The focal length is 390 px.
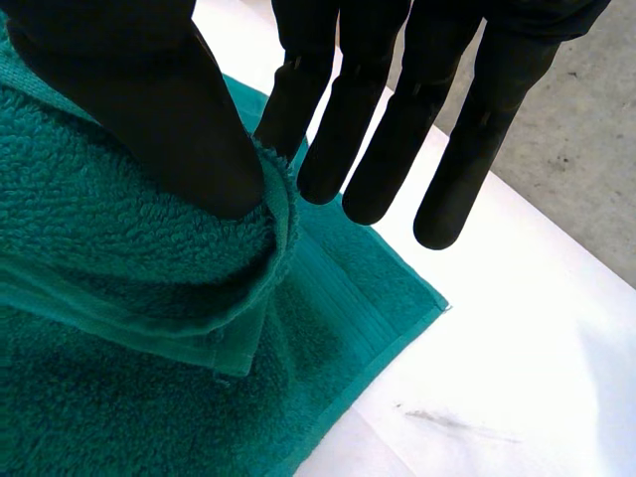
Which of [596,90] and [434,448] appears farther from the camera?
[596,90]

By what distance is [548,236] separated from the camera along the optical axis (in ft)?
1.78

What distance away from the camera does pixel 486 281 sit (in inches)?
14.04

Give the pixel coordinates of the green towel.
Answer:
(100,398)

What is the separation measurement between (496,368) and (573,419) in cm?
6.2

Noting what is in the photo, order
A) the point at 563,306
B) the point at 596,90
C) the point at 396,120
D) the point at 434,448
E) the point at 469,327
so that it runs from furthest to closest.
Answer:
1. the point at 596,90
2. the point at 563,306
3. the point at 469,327
4. the point at 434,448
5. the point at 396,120

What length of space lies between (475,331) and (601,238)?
0.42 metres

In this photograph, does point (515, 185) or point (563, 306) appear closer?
point (563, 306)

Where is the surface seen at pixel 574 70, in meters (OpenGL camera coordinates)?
(0.359, 0.228, -0.534)

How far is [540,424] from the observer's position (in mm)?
251

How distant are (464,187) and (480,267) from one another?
27.3cm

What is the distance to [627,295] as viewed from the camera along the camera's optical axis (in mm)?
526

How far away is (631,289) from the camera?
1.819 ft

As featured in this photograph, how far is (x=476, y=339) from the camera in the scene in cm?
28.7

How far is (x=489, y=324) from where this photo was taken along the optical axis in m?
0.31

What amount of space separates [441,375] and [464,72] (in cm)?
52.5

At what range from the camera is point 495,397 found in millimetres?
253

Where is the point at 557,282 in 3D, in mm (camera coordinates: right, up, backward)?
(272, -53, -433)
